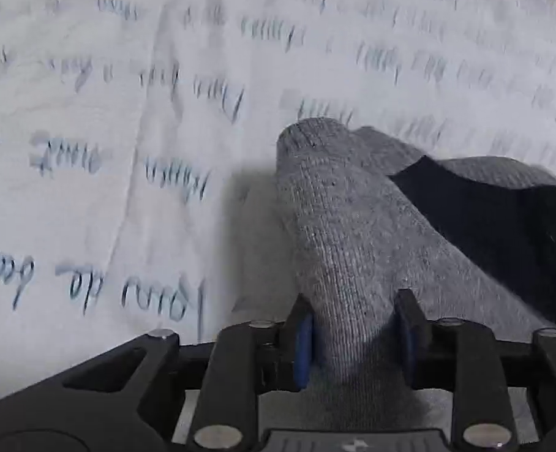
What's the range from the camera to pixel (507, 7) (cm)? about 38.5 centimetres
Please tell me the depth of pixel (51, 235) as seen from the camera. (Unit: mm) about 187 millimetres
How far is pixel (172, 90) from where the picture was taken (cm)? about 24.3 centimetres
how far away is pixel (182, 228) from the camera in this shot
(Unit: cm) about 20.1 centimetres
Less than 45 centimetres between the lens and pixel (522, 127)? yes
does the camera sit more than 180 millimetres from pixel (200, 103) yes
